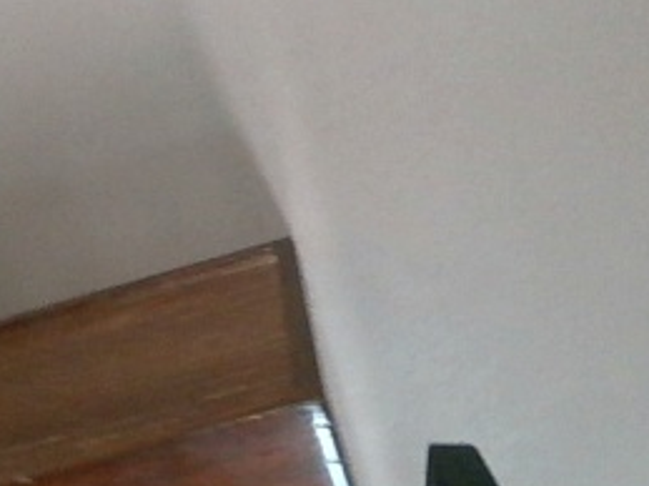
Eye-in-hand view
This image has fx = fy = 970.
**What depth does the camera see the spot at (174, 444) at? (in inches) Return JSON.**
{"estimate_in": 14.0}

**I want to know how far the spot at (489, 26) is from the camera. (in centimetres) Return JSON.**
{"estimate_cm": 53.6}

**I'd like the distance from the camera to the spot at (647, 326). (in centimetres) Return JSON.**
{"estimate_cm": 59.2}

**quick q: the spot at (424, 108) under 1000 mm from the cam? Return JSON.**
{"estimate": true}

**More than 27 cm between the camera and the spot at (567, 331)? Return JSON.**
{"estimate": true}

